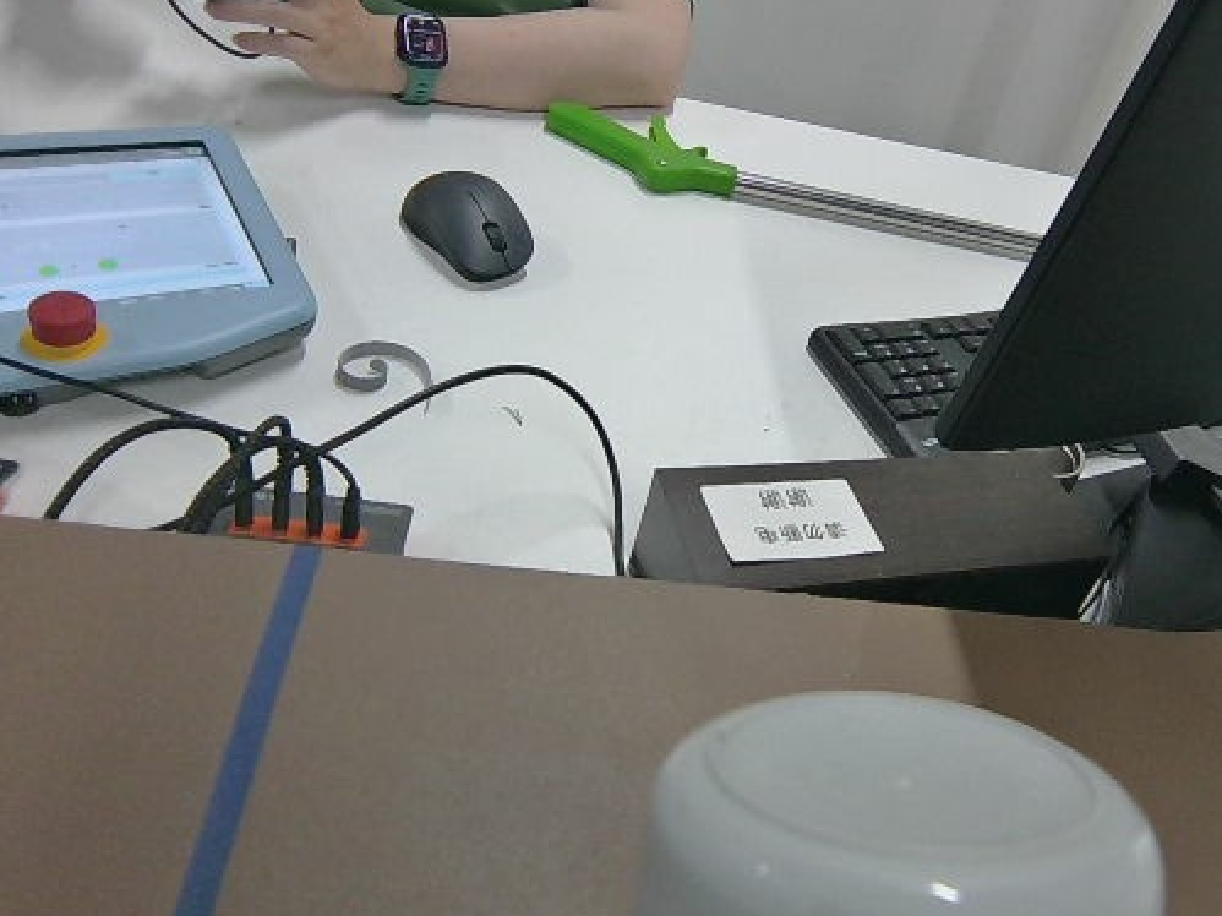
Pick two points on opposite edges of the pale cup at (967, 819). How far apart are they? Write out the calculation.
Actual span ≈ 8.4 cm
Edges: (652, 819), (1147, 819)
Apparent span = 1147 - 652 = 495 px
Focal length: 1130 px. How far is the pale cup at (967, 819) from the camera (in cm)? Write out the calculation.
Distance = focal length * actual span / apparent span = 1130 * 8.4 / 495 = 19.2 cm
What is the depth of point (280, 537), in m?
0.499
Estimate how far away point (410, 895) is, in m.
0.321
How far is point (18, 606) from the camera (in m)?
0.359
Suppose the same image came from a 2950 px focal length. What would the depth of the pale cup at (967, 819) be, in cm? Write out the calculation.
Distance = focal length * actual span / apparent span = 2950 * 8.4 / 495 = 50.1 cm
